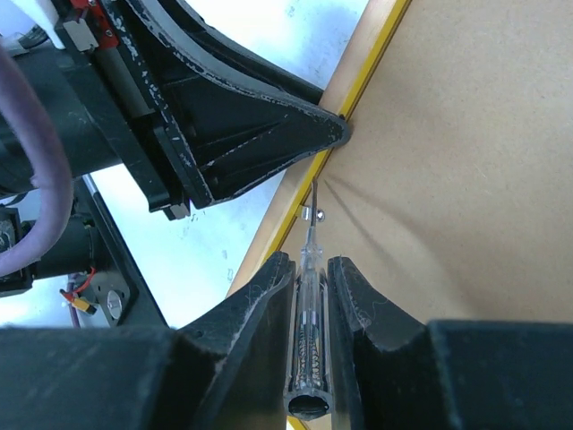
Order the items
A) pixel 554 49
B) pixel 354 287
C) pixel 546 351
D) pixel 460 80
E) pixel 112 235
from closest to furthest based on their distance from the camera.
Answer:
pixel 546 351 → pixel 354 287 → pixel 554 49 → pixel 460 80 → pixel 112 235

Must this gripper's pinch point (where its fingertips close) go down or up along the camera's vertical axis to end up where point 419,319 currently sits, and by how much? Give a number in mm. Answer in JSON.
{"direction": "down", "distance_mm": 34}

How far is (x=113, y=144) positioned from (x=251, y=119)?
0.059 meters

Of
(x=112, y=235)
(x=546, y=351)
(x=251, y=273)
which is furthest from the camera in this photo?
(x=112, y=235)

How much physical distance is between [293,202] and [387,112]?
0.258 ft

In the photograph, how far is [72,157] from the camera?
17.1 centimetres

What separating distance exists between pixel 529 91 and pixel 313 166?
0.374ft

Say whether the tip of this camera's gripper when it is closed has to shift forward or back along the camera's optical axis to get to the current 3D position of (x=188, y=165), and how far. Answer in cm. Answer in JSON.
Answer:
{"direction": "forward", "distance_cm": 2.7}

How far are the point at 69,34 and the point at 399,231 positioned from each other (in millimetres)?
158

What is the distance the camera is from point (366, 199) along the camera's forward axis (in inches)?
8.14

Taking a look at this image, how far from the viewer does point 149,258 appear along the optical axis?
1.261 feet

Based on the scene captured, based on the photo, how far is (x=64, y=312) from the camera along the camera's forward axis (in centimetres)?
54.0

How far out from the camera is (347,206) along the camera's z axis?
0.706 ft

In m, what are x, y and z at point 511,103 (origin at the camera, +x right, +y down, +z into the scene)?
(0.094, -0.047, 0.154)

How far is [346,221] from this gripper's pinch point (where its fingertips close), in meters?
0.073

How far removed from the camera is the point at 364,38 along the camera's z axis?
19.6 centimetres

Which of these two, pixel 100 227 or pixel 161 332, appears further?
pixel 100 227

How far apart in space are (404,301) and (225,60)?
14.5 cm

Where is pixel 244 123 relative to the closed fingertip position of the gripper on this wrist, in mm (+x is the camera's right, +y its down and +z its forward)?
(-28, -60, 32)

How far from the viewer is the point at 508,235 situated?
0.520 ft

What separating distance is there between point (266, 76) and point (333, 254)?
0.104m

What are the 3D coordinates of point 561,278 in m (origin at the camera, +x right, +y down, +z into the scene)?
(0.110, 0.025, 0.146)

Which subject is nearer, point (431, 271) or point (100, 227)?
point (431, 271)

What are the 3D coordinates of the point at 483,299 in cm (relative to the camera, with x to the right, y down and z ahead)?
(8.9, 3.8, 16.8)

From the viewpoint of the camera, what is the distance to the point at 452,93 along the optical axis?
17.1cm

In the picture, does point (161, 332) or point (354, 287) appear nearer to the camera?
point (161, 332)

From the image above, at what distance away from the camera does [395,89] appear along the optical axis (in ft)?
0.624
